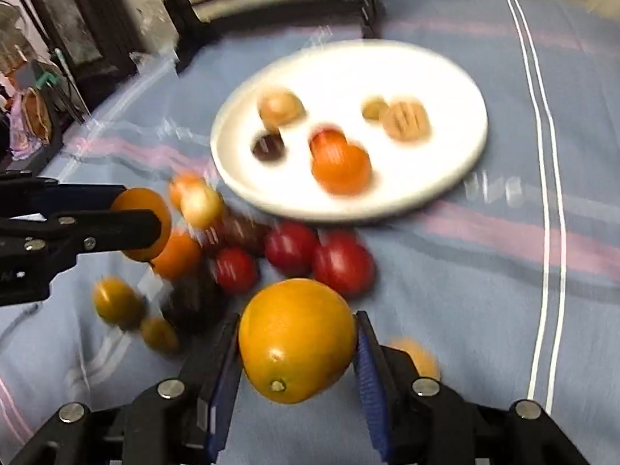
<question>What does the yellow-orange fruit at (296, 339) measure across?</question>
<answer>3.7 cm</answer>
